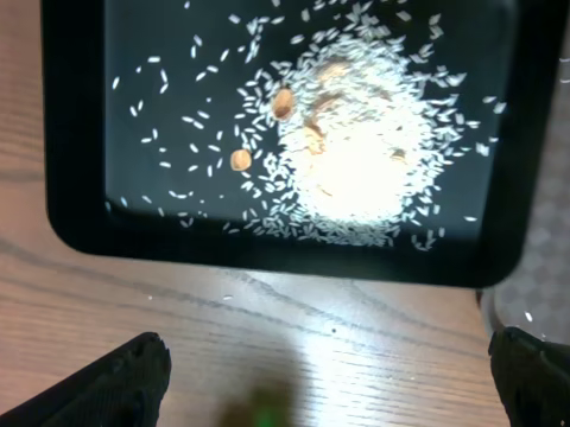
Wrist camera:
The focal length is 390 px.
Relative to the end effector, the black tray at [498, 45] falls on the right.
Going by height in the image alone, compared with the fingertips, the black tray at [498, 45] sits higher.
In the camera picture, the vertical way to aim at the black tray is up.
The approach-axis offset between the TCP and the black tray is 19 centimetres.
